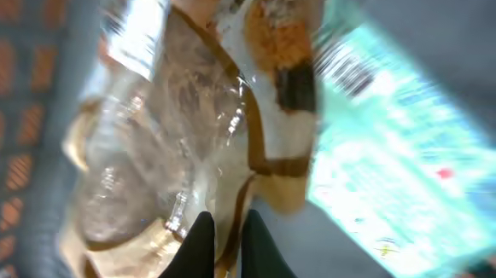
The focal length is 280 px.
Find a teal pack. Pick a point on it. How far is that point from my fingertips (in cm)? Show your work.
Where the fingertips would meet: at (221, 225), depth ≈ 9.5 cm
Teal pack: at (385, 152), depth ≈ 11.8 cm
Ahead = object depth - fingertip depth = 11.8 - 9.5 = 2.3 cm
Right of the fingertips ≈ 7.0 cm
Down from the fingertips ≈ -2.3 cm
Distance = √(ahead² + right² + down²) = √(2.3² + 7.0² + (-2.3)²) = 7.7 cm
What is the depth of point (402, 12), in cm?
12.3
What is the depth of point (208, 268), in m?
0.065
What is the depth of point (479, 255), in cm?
11.7
